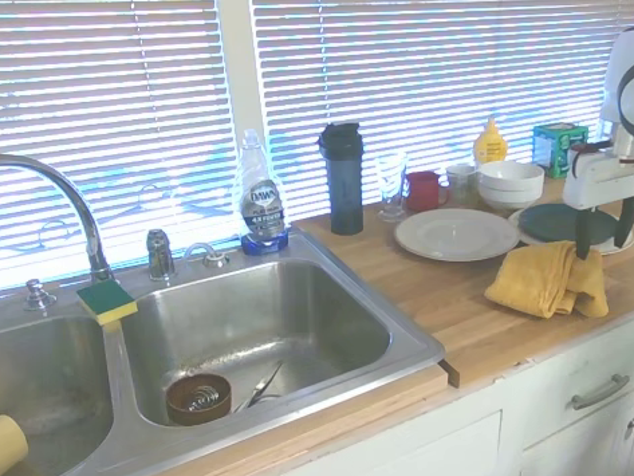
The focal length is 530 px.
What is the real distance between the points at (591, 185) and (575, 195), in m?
0.03
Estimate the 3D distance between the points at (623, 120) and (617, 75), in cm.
11.4
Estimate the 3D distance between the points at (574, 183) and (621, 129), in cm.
9.8
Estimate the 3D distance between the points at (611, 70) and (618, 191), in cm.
18.2
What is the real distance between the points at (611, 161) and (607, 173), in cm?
2.0
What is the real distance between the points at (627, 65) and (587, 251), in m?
0.29
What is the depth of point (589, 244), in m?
0.85
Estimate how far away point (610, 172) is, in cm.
80.0
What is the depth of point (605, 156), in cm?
78.4
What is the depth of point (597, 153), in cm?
78.7
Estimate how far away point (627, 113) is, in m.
0.66
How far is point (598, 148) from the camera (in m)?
0.78
